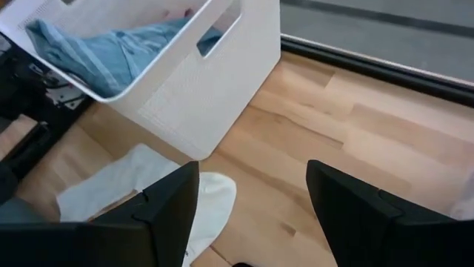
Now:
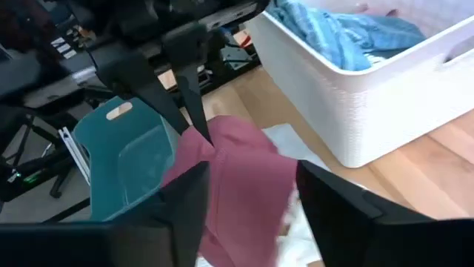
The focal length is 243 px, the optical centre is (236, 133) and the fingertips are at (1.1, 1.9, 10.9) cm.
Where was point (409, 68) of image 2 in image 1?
[172, 72]
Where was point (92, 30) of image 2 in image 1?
out of view
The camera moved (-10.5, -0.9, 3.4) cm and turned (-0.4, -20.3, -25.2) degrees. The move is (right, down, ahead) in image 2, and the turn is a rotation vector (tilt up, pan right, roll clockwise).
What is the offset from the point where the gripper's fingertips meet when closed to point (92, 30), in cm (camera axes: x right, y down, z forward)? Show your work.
Match in image 1: out of view, so can't triangulate
Depth by eye: about 14.1 cm
Right of the camera: about -8.5 cm
Down from the camera: about -6.1 cm
Offset = (right, down, depth) - fingertips = (-8.5, -6.1, 14.1) - (1.1, 1.9, 10.9) = (-9.6, -8.0, 3.2) cm
If I closed now, would that point be between the fingertips? no
